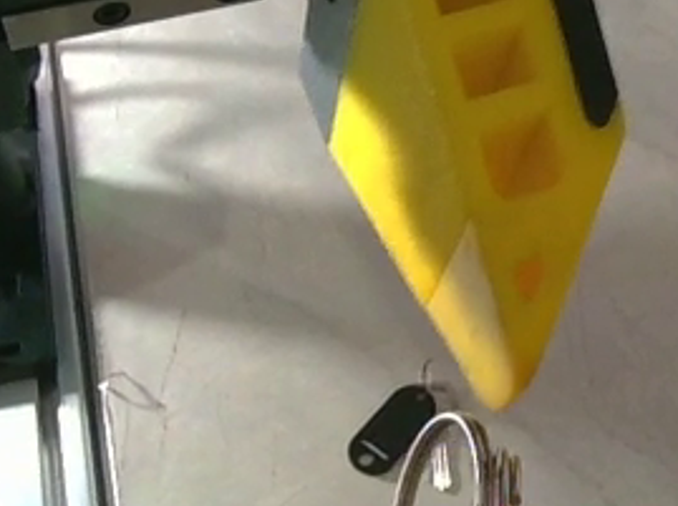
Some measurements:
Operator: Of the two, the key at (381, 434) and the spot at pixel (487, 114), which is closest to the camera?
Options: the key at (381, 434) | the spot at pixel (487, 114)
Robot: the spot at pixel (487, 114)
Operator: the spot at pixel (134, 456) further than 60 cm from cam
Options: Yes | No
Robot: No
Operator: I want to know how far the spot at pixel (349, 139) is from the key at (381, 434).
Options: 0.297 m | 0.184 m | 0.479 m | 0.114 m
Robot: 0.297 m
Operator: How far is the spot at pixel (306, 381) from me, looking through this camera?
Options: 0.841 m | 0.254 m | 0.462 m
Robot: 0.462 m
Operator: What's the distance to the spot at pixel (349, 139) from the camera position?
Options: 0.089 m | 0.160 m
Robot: 0.160 m
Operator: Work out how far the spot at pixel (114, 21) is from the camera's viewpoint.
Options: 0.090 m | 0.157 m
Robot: 0.157 m
